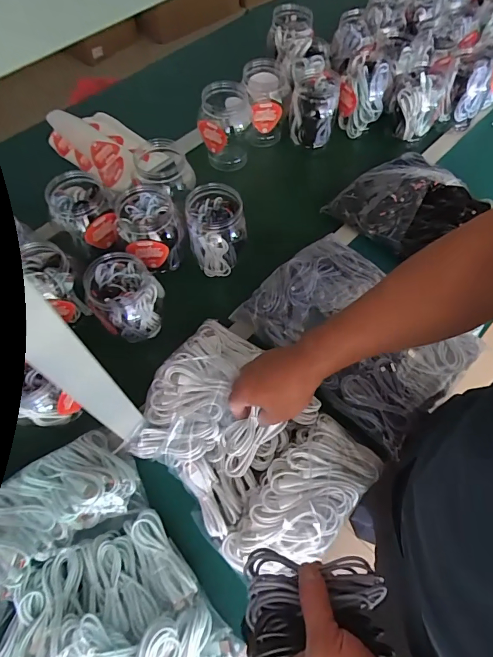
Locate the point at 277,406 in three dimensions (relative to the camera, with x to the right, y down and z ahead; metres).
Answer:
(0.038, 0.095, 0.482)

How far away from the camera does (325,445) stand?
545 mm

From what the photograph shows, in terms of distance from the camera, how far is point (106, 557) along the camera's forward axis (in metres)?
0.505

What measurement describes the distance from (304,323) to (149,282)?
0.263 meters

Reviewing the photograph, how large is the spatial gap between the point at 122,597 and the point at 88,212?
0.571 meters

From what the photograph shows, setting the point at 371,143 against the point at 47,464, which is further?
the point at 371,143

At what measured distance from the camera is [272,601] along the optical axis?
0.331m

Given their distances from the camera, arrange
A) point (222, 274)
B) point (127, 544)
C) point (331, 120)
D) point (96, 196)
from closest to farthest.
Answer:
point (127, 544) → point (96, 196) → point (222, 274) → point (331, 120)

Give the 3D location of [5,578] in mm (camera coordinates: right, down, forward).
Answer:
(-287, 298, 468)

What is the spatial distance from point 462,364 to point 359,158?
586 mm

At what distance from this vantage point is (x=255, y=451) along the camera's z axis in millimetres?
558

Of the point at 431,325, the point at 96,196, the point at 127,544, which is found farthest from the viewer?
the point at 96,196

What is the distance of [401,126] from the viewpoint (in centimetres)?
88.7

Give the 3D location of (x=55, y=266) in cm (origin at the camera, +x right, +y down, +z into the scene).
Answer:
(-29.8, -9.6, 61.3)

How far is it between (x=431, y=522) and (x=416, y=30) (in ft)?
3.658

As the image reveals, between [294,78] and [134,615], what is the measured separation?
3.332 feet

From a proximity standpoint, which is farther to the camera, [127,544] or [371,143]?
[371,143]

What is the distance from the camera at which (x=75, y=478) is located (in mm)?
517

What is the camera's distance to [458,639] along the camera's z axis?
0.280 m

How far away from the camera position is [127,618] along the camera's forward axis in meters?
0.476

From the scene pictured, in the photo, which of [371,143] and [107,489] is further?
[371,143]

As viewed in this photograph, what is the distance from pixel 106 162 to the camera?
33.04 inches

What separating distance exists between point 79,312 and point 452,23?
3.495 ft
